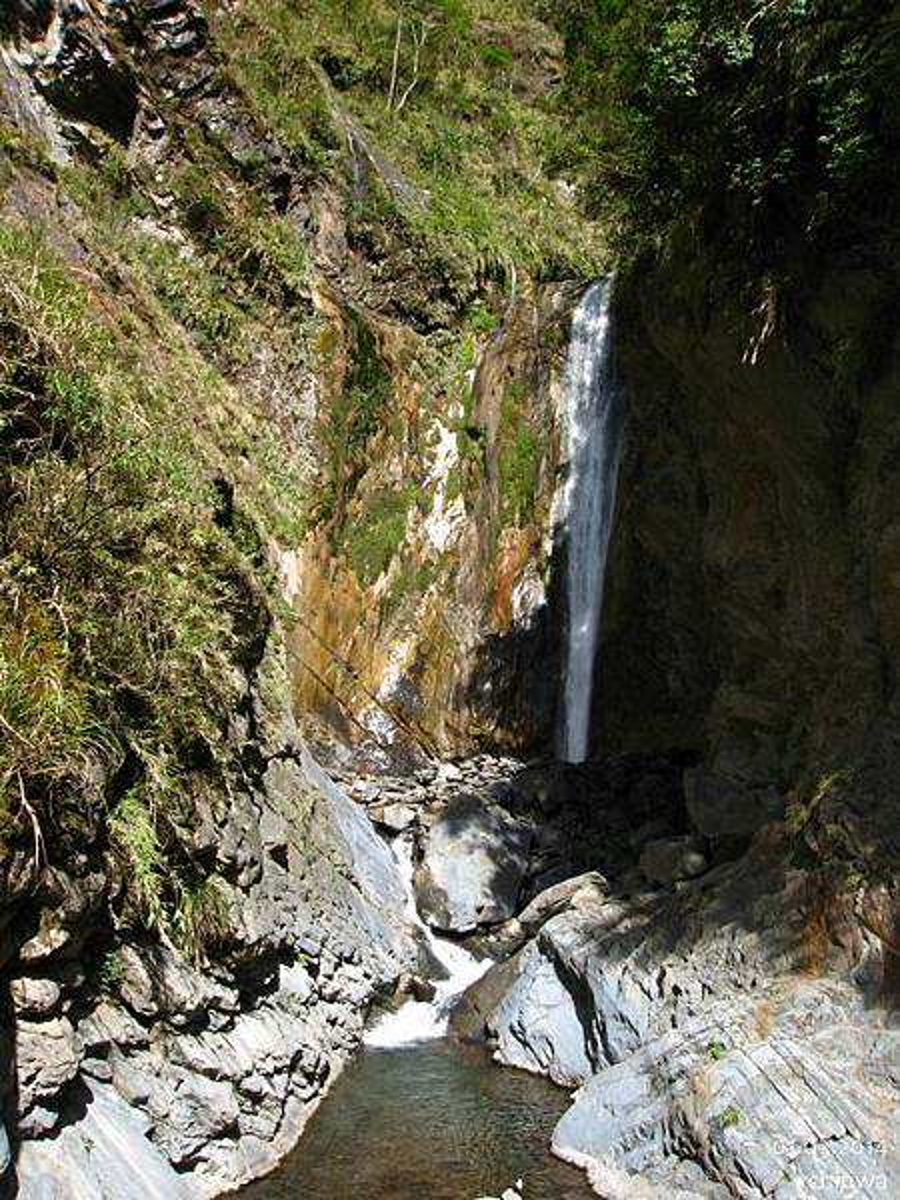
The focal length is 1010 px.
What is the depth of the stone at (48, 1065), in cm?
410.5
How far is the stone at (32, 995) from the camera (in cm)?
412.9
